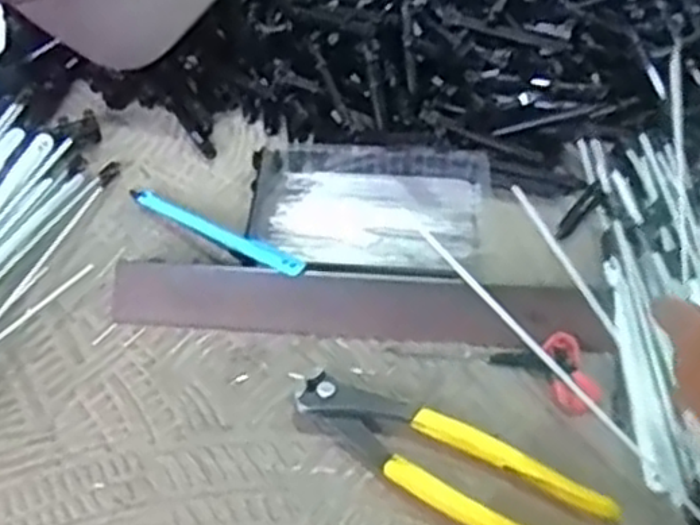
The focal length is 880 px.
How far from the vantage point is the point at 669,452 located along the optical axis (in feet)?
1.47

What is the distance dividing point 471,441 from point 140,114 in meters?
0.37

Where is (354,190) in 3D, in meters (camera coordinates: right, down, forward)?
(0.003, -0.048, 0.586)

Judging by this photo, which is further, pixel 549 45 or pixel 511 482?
pixel 549 45

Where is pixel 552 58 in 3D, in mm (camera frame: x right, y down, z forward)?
(145, -146, 637)

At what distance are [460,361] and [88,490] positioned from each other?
210mm

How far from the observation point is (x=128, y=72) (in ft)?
2.04

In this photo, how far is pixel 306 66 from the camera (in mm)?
630

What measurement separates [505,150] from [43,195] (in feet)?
1.01

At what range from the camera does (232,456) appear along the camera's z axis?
17.57 inches

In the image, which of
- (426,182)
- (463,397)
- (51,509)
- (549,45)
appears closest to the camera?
(51,509)

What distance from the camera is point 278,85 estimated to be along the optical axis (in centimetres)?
62.6

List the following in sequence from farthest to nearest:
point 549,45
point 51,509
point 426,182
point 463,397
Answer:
point 549,45 → point 426,182 → point 463,397 → point 51,509

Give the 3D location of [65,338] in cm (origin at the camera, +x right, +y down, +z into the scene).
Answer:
(-16.4, 4.3, 49.9)

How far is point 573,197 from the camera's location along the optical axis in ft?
1.95

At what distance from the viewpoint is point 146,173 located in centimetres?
61.4

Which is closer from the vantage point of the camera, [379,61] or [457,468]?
[457,468]

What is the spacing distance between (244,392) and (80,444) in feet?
0.29

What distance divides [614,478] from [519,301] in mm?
113

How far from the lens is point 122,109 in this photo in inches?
26.02

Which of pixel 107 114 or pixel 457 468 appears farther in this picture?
pixel 107 114

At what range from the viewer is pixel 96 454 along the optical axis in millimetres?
447

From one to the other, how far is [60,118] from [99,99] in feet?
0.13
